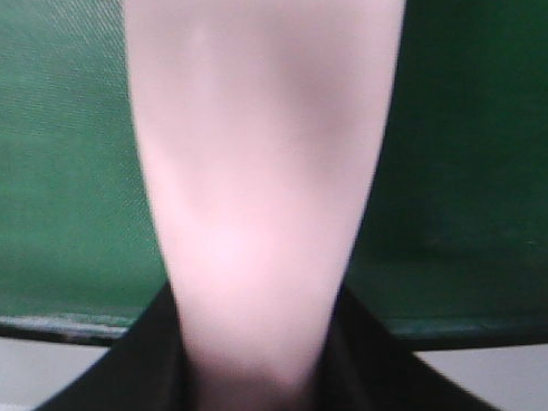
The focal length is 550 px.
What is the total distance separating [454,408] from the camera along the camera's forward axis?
0.07m

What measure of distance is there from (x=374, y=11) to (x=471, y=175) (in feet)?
0.40

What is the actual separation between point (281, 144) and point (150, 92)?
0.070ft

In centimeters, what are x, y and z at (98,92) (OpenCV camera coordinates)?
(-5.7, -3.7, 17.7)

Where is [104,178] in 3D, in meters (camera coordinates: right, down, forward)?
(-0.059, -0.010, 0.190)

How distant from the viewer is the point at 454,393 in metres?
0.08

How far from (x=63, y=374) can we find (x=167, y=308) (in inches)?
4.26

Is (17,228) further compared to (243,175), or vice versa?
(17,228)

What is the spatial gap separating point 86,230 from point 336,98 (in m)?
0.14

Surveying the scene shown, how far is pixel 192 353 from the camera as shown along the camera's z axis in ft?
0.32

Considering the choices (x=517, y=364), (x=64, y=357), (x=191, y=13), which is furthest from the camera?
(x=517, y=364)

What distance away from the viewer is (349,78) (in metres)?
0.08

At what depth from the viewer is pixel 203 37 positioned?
0.244 ft

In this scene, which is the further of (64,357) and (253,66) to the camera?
(64,357)

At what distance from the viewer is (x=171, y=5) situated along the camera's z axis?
74mm

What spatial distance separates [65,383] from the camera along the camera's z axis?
0.609 ft

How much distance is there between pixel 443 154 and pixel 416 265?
4.4 centimetres

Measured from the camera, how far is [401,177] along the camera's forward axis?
190 mm

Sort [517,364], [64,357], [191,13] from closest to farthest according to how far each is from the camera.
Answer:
[191,13], [64,357], [517,364]

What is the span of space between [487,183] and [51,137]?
14.8 cm

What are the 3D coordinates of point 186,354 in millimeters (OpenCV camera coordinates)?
(-15, 25, 96)

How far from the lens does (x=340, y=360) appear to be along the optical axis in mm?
86

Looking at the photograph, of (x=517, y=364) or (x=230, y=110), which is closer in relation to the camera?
(x=230, y=110)
